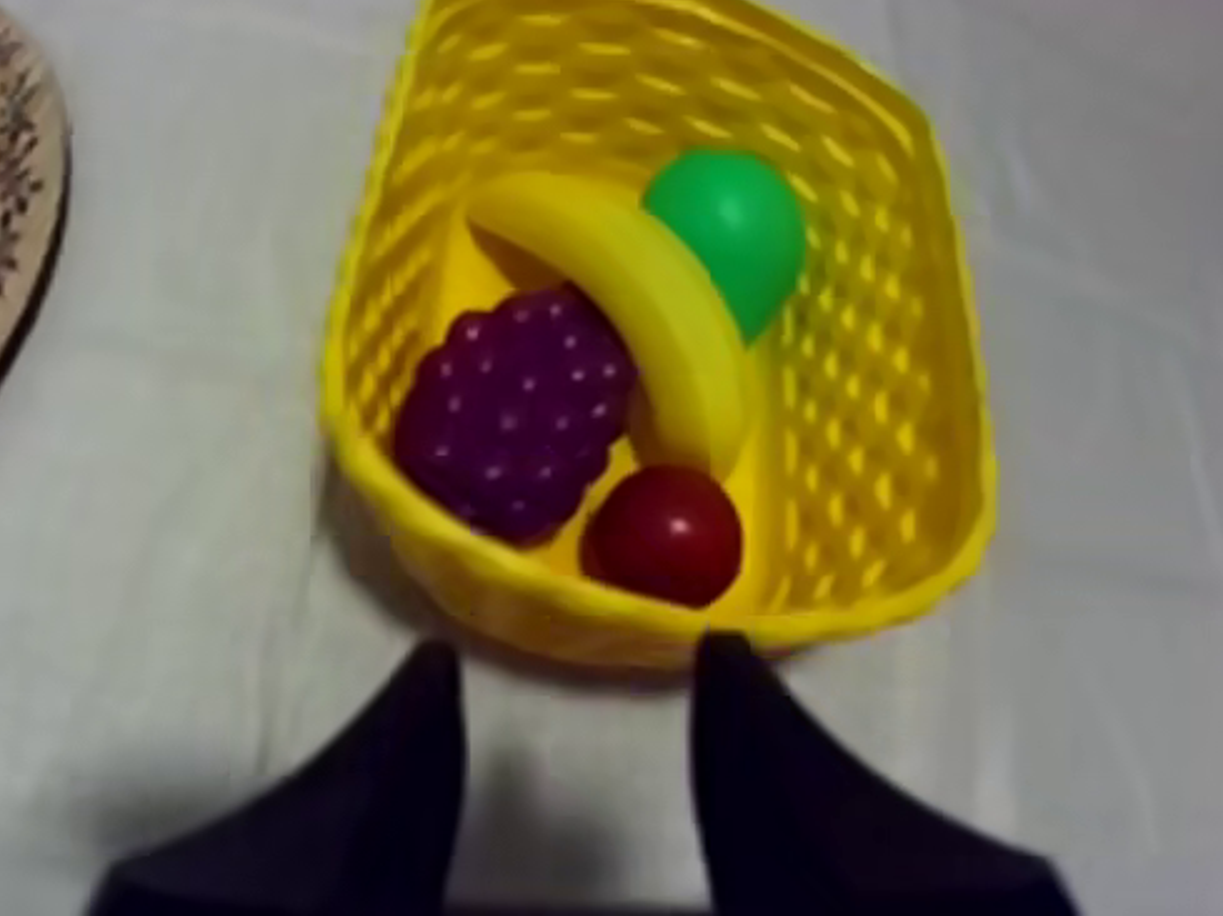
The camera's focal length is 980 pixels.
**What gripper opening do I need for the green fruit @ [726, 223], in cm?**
6.2 centimeters

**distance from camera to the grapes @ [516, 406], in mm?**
288 millimeters

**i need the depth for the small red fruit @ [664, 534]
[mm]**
290 millimeters

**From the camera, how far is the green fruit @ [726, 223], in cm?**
32.4 centimeters

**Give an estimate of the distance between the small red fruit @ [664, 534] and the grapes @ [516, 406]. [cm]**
5.8 centimeters

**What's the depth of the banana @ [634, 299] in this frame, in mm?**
307 millimeters

